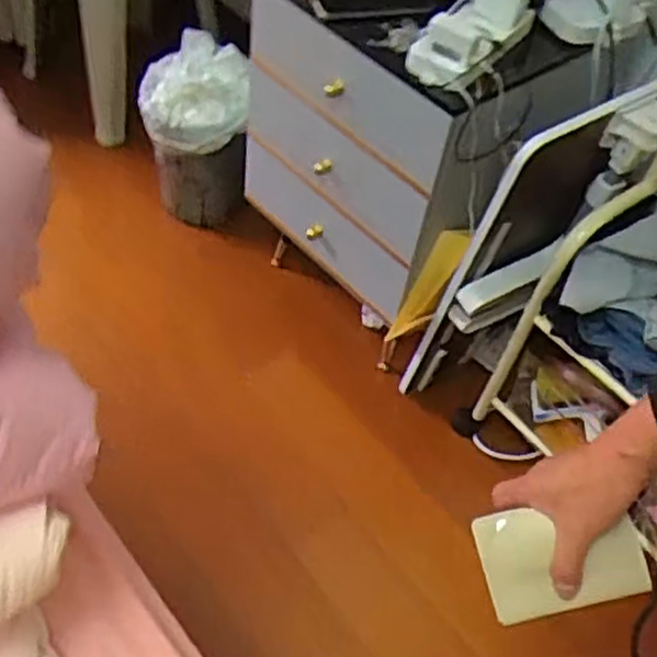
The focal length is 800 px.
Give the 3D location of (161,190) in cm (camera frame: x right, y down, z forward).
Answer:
(-34.0, -28.1, 162.4)

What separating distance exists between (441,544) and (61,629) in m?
0.746

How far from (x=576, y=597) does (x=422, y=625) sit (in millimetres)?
627

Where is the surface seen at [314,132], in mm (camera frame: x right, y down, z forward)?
(-22, -294, 1200)

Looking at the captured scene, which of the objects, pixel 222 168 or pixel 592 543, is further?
pixel 222 168

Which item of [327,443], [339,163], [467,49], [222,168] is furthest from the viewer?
[222,168]

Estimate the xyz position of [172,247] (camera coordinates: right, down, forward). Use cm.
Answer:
(-31.6, -16.5, 161.4)

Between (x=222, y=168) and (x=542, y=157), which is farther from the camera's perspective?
(x=222, y=168)

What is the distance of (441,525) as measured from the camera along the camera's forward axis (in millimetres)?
1275

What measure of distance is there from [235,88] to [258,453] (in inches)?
26.50

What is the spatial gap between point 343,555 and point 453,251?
490mm

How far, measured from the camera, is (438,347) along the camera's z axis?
4.400 ft

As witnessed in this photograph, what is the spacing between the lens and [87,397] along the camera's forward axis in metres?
0.544

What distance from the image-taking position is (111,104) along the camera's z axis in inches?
76.18

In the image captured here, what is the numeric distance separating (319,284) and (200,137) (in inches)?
14.28

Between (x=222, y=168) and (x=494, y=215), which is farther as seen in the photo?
(x=222, y=168)

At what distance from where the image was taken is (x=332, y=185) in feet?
4.027

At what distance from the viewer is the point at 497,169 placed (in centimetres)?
112.4

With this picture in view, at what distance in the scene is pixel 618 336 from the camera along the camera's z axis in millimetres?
1051

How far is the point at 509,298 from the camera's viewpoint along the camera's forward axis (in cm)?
120.9

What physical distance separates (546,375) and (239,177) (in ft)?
2.211

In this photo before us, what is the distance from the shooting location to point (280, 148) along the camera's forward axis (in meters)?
1.291

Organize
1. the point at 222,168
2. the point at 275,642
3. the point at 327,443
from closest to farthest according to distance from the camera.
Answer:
1. the point at 275,642
2. the point at 327,443
3. the point at 222,168
